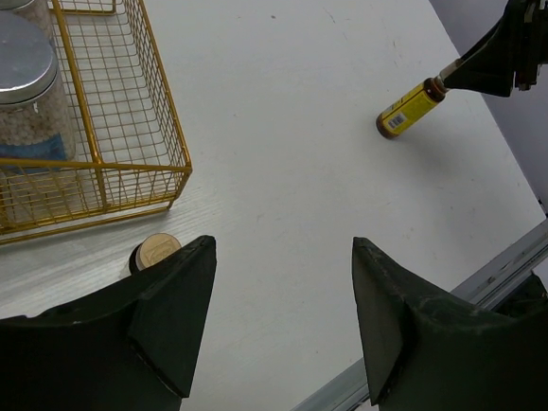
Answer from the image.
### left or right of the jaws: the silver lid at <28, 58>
Left

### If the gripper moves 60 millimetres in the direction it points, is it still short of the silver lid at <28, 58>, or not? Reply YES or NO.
YES

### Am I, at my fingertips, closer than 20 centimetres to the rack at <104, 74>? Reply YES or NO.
NO

